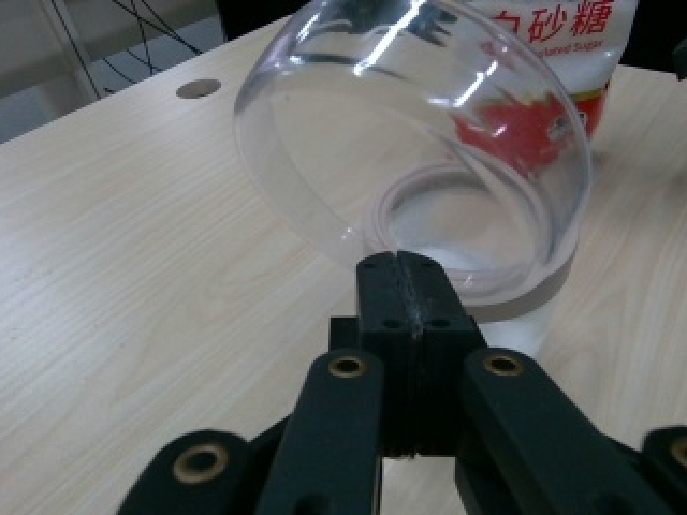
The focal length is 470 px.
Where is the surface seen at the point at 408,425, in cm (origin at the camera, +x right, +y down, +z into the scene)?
(1.2, 3.0, 8.2)

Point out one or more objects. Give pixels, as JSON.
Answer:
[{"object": "clear domed lid", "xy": [419, 138]}]

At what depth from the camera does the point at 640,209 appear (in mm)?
303

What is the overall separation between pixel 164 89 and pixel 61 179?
6.97 inches

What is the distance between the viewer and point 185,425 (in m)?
0.226

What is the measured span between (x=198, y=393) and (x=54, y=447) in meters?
0.069

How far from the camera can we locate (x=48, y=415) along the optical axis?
23.6 cm

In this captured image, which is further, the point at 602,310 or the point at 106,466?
the point at 602,310

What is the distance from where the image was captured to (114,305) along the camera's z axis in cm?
28.7

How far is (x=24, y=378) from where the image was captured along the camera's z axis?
0.253m

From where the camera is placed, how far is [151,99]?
19.96 inches

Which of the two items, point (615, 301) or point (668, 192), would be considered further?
point (668, 192)

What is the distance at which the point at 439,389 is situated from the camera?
0.081 metres

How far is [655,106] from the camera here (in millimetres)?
387

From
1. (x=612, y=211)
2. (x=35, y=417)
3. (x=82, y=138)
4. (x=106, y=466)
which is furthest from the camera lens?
(x=82, y=138)

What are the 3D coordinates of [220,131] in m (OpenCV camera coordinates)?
(-0.116, -0.118, 0.440)

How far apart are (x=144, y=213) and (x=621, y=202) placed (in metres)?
0.342

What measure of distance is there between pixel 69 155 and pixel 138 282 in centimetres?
20.9
